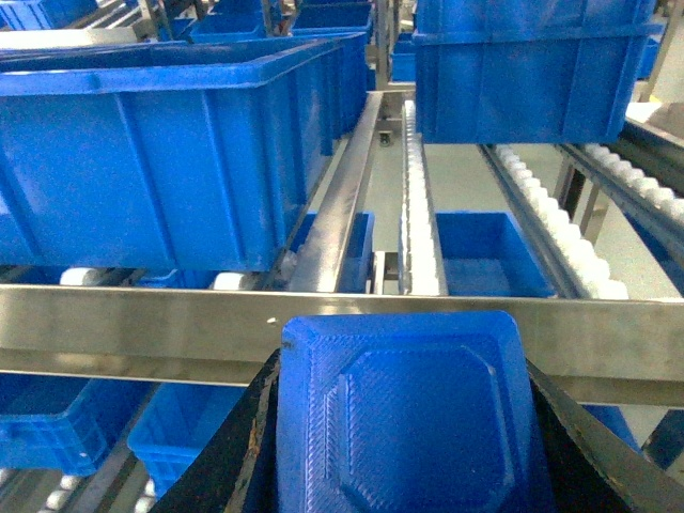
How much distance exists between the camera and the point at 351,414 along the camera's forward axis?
6.7 cm

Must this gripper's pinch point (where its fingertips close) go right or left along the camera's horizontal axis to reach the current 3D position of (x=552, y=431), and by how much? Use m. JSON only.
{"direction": "right", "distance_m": 0.025}

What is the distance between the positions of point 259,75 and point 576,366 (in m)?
0.310

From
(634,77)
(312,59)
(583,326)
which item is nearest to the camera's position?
(583,326)

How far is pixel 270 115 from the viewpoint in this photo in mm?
348

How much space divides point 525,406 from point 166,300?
0.317 metres

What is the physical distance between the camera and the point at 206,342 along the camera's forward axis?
1.146ft

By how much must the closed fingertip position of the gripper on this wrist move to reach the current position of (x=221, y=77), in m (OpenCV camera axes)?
(-0.096, -0.151, 0.189)

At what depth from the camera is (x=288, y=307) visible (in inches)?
12.91

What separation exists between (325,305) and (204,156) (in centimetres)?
14.6

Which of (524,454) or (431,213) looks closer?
(524,454)

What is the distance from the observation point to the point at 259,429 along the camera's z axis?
0.068 meters

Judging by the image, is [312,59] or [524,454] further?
[312,59]

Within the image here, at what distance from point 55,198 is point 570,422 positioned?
0.419 m

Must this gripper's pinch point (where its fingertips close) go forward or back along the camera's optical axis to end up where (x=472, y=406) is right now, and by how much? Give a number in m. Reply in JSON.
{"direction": "back", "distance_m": 0.032}

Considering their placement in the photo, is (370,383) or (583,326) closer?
(370,383)

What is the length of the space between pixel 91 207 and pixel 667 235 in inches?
23.23

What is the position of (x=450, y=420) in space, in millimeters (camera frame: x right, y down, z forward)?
(15, 24, 67)

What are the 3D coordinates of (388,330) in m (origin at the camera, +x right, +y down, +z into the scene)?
(0.006, 0.010, 0.071)

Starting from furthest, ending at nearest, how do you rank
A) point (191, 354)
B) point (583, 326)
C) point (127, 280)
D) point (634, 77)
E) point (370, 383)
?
1. point (634, 77)
2. point (127, 280)
3. point (191, 354)
4. point (583, 326)
5. point (370, 383)

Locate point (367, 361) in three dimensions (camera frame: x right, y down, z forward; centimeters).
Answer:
(0.2, 1.5, 6.9)

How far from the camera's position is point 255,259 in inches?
14.88

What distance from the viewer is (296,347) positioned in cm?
7.4

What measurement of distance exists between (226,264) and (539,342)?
262mm

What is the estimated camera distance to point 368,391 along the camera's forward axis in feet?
0.222

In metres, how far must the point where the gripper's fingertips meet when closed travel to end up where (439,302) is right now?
0.220

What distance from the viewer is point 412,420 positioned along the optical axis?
67mm
